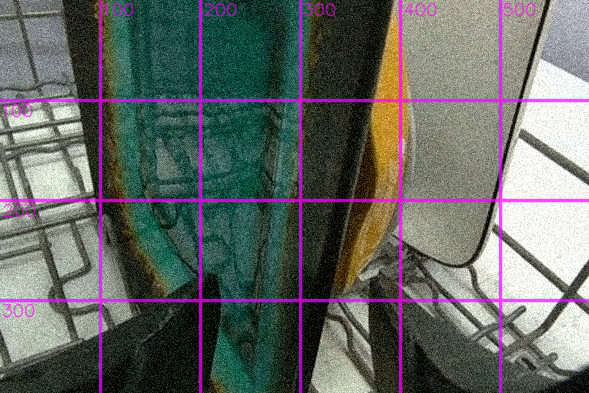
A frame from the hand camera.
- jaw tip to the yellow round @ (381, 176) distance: 4.4 cm
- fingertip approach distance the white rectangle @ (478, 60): 12.2 cm
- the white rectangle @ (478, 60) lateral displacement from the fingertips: right: 8.1 cm
